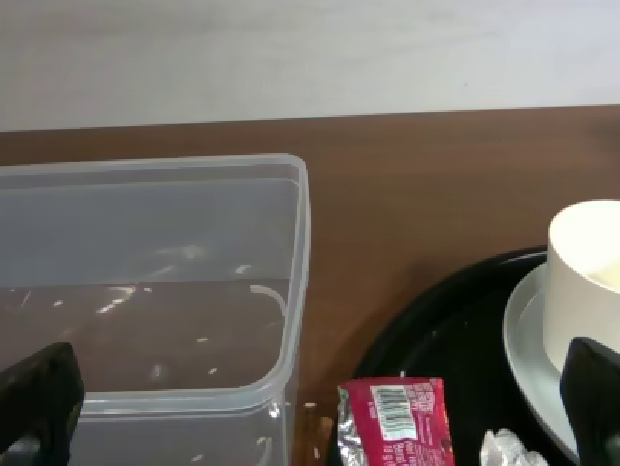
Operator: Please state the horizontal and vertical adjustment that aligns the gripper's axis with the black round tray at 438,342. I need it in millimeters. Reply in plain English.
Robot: In the gripper's frame, pointing the fingers straight at the black round tray at 438,342 calls for a shift of 71 millimeters right and 150 millimeters down.
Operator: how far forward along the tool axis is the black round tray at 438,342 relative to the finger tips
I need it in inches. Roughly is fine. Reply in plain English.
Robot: Ignoring sideways offset, the black round tray at 438,342 is ahead of the fingertips along the approach axis by 7 inches.
